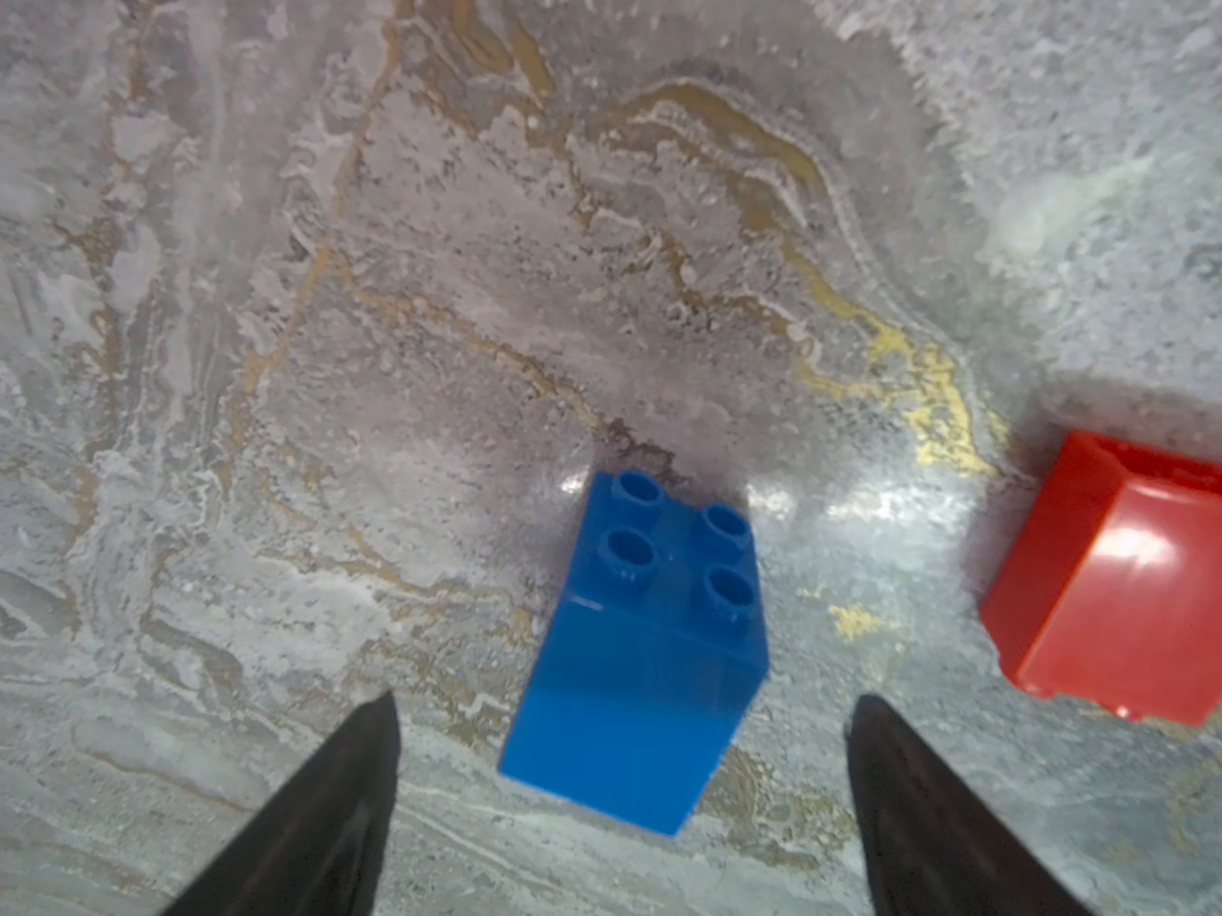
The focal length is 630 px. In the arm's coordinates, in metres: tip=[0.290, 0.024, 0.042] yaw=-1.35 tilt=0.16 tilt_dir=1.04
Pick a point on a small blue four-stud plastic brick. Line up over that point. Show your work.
Small blue four-stud plastic brick: pixel (651, 664)
Where the gripper would land: (619, 713)
Offset right in the image ≈ 0.004 m
Offset up in the image ≈ 0.010 m
Image right, in the arm's axes = (cos(yaw), sin(yaw)) = (cos(-1.35), sin(-1.35)) = (0.219, -0.976)
Image up, in the arm's axes = (-sin(yaw), cos(yaw)) = (0.976, 0.219)
Move = offset right × image right + offset up × image up = 0.004 × (0.219, -0.976) + 0.010 × (0.976, 0.219) = (0.011, -0.002) m
New position = tip + move = (0.290, 0.024) + (0.011, -0.002) = (0.301, 0.022) m
Length of the move = √(0.011² + (-0.002)²) = 0.011 m
Lined up before the move (within 0.02 m)? 0.011 < 0.02, so yes
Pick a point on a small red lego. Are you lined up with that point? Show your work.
Small red lego: pixel (1167, 551)
Where the gripper would land: (619, 713)
Offset right in the image ≈ 0.081 m
Offset up in the image ≈ 0.025 m
Image right, in the arm's axes = (cos(yaw), sin(yaw)) = (cos(-1.35), sin(-1.35)) = (0.219, -0.976)
Image up, in the arm's axes = (-sin(yaw), cos(yaw)) = (0.976, 0.219)
Move = offset right × image right + offset up × image up = 0.081 × (0.219, -0.976) + 0.025 × (0.976, 0.219) = (0.042, -0.074) m
New position = tip + move = (0.290, 0.024) + (0.042, -0.074) = (0.332, -0.050) m
Length of the move = √(0.042² + (-0.074)²) = 0.085 m
Lined up (within 0.02 m)? 0.085 ≥ 0.02, so no
